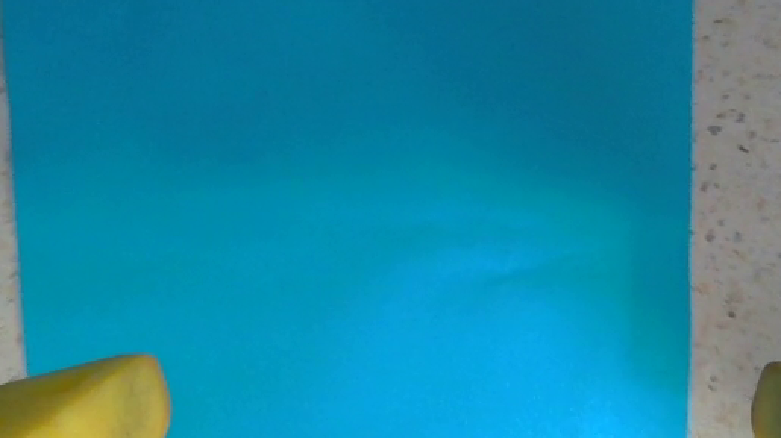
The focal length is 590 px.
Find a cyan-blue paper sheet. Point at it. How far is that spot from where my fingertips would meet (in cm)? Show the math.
Where the fingertips would meet: pixel (456, 391), depth ≈ 9.3 cm
Cyan-blue paper sheet: pixel (352, 159), depth ≈ 16.8 cm
Ahead = object depth − fingertip depth = 16.8 − 9.3 = 7.5 cm
Right of the fingertips ≈ -2.9 cm
Down from the fingertips ≈ -3.9 cm
Distance = √(ahead² + right² + down²) = √(7.5² + (-2.9)² + (-3.9)²) = 8.9 cm
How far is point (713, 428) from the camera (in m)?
0.19
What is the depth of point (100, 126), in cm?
15.6
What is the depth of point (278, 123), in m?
0.16
